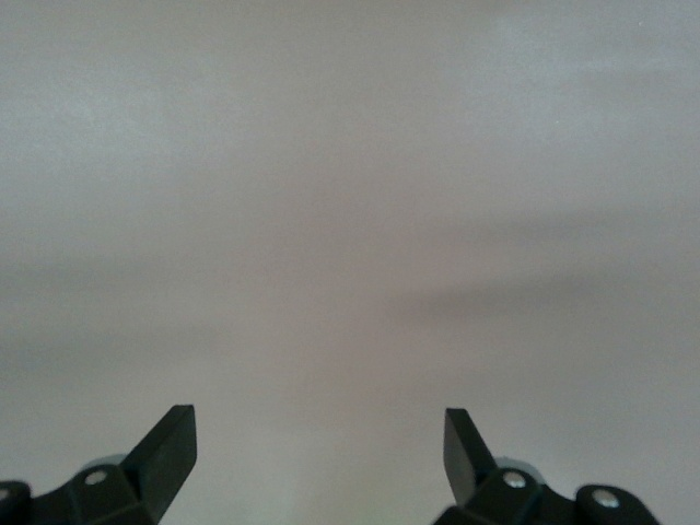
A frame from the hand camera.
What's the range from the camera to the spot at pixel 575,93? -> ~0.446 m
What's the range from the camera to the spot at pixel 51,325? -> ~0.480 m
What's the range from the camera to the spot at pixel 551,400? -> ~0.520 m
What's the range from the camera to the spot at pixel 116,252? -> ~0.464 m
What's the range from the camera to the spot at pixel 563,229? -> ~0.475 m
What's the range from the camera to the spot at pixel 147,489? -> ~0.115 m
